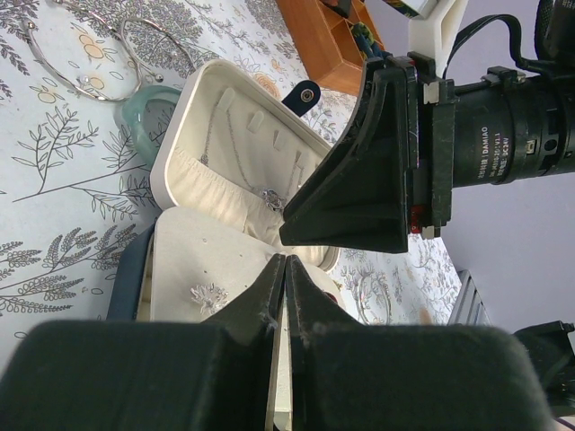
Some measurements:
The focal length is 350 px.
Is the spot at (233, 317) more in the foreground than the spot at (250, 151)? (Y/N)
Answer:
Y
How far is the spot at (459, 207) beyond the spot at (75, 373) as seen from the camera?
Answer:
roughly 67.3 centimetres
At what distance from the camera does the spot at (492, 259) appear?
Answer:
roughly 69.7 centimetres
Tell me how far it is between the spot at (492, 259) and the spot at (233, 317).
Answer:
roughly 74.7 centimetres
